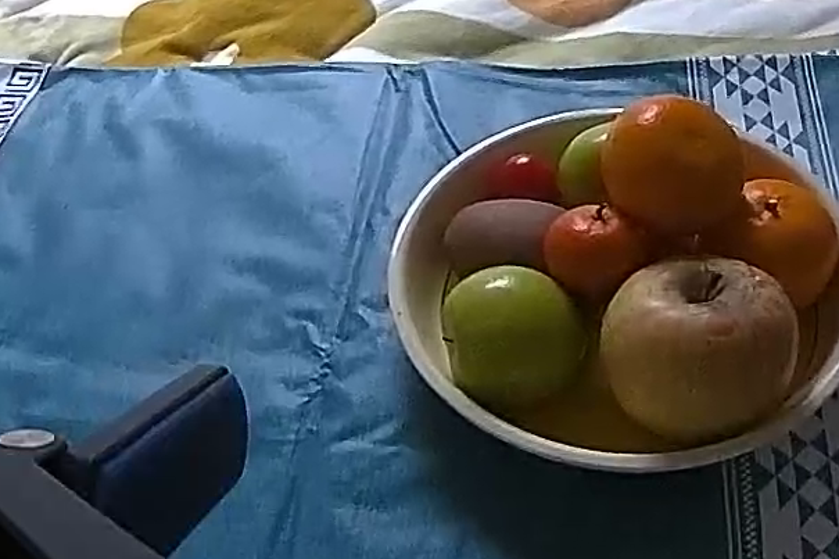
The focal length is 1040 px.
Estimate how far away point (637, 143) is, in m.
0.408
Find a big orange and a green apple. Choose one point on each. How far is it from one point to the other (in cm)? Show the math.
Big orange: pixel (673, 164), depth ≈ 40.3 cm
Green apple: pixel (511, 321), depth ≈ 38.1 cm
Gap in the image plane ≈ 8.5 cm
Depth gap = 40.3 - 38.1 = 2.2 cm
Total distance = √(gap in the image plane² + depth gap²) = √(8.5² + 2.2²) = 8.8 cm
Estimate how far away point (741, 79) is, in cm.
56.8
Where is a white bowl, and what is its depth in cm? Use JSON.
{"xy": [834, 328], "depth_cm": 41.0}
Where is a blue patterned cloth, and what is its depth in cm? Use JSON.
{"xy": [156, 221], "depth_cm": 49.0}
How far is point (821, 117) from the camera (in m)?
0.543
